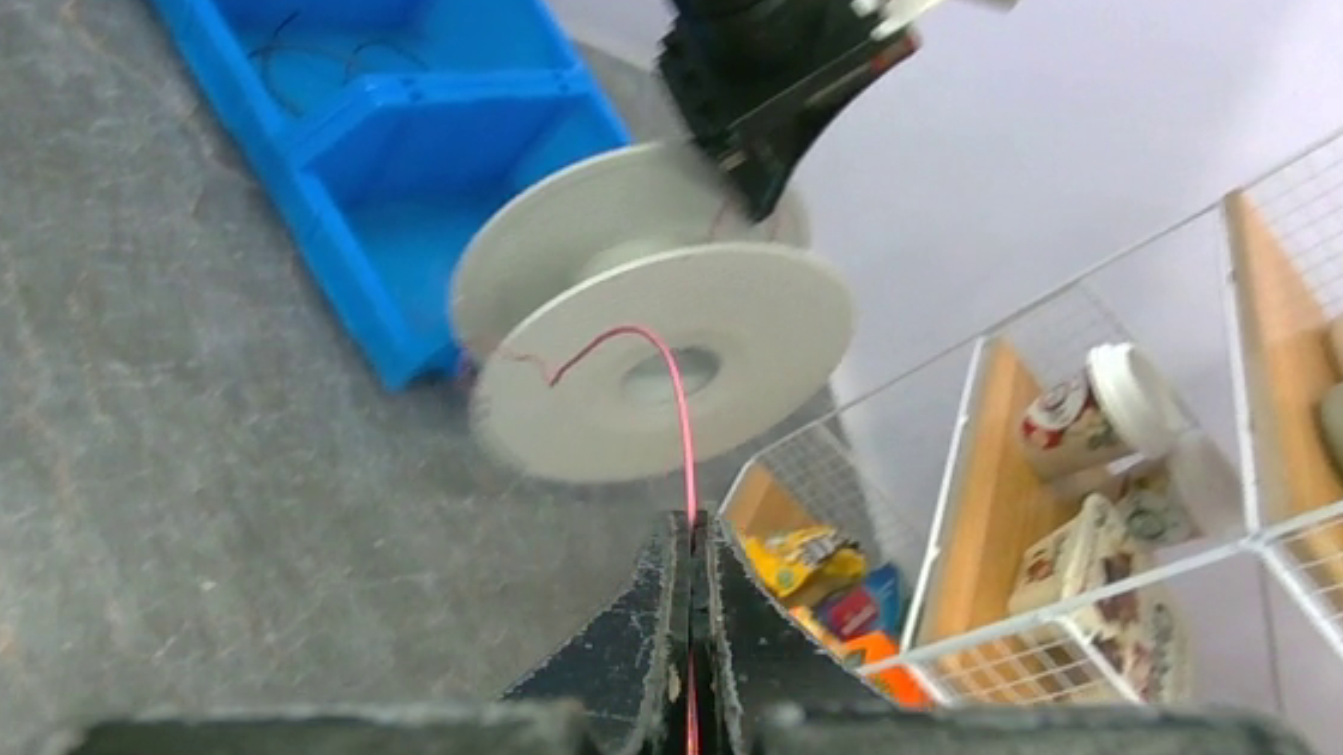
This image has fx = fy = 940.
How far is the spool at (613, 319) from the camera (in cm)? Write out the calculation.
Real size ≈ 15.7 cm
Endpoints: (479, 362), (813, 256)
Apparent size = √((813 − 479)² + (362 − 256)²) = 350 px
Depth = focal length × real size ÷ apparent size = 940 × 15.7 ÷ 350 = 42.2 cm
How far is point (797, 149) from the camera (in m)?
0.43
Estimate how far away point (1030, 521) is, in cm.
54.1
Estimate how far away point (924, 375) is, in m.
0.89
